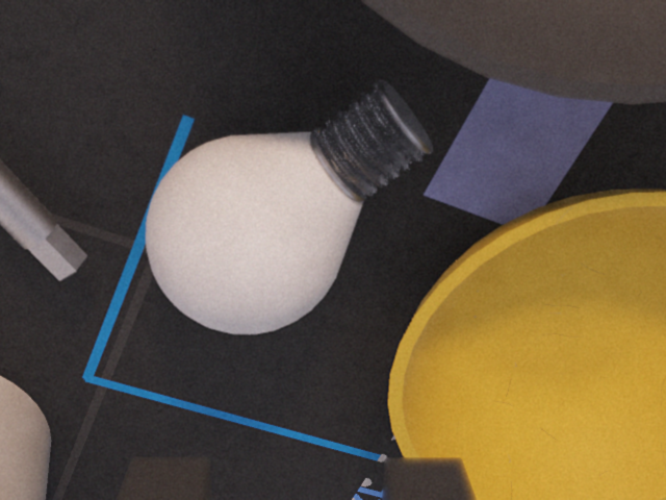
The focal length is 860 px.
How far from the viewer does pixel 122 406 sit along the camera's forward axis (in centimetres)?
21.7

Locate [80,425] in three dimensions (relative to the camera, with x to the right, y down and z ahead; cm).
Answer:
(-6.5, 4.5, 21.9)

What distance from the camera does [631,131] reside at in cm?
18.5

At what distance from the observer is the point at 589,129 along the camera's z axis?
184 millimetres

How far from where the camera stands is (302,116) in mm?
177

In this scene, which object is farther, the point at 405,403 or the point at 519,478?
the point at 519,478

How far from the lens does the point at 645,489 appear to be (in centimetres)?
21.1

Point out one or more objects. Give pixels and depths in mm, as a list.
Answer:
- bowl [591,351]: 213 mm
- bulb [274,213]: 151 mm

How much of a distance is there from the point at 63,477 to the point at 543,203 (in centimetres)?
14.3

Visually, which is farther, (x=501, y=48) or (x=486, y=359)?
(x=486, y=359)

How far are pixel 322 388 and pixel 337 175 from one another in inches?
3.14

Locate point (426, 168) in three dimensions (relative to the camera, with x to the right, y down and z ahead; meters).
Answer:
(0.020, -0.018, 0.186)

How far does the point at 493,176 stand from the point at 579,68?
5.7 cm

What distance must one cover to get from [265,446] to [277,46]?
0.110 metres

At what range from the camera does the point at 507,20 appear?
13.7cm

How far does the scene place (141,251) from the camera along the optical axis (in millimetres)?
192

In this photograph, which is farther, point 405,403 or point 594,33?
point 405,403

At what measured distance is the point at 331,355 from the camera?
0.698ft
